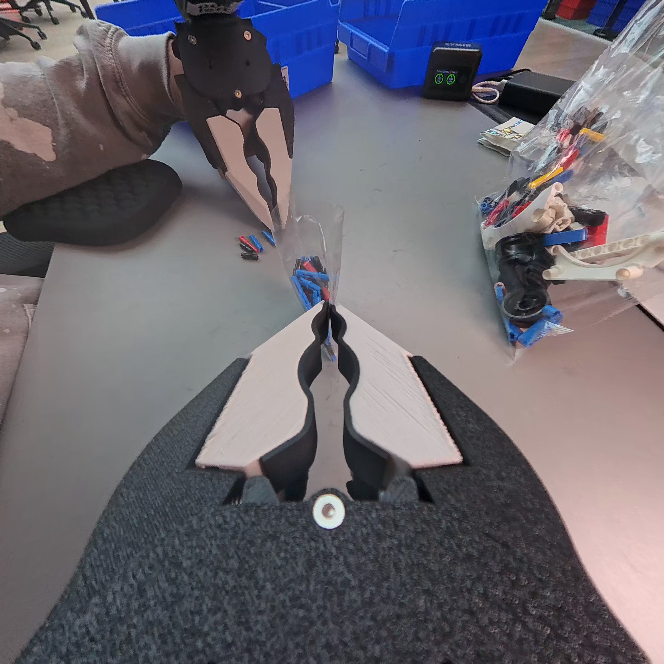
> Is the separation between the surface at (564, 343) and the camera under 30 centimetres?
yep
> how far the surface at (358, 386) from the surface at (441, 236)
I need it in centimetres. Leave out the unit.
25.1
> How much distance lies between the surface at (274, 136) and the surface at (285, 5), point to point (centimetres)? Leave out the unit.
44.1
